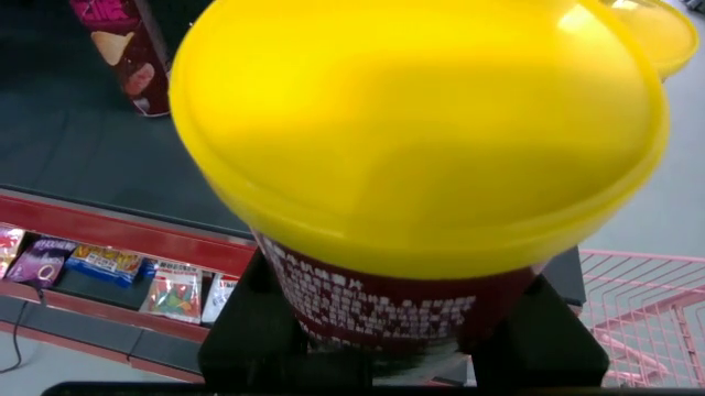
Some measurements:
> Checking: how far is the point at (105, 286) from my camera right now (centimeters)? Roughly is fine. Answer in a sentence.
The z-distance from the camera to the point at (105, 286) is 74 centimeters.
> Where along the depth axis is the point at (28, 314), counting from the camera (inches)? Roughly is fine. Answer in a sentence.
Seen from the camera, the point at (28, 314) lies at a depth of 43 inches.
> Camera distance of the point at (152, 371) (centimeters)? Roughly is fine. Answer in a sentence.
The distance from the camera to the point at (152, 371) is 103 centimeters.
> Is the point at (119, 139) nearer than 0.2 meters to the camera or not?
no
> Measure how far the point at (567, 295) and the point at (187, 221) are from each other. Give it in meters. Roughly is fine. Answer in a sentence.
Taking depth into account, the point at (567, 295) and the point at (187, 221) are 0.34 meters apart.
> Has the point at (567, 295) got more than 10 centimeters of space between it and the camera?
yes
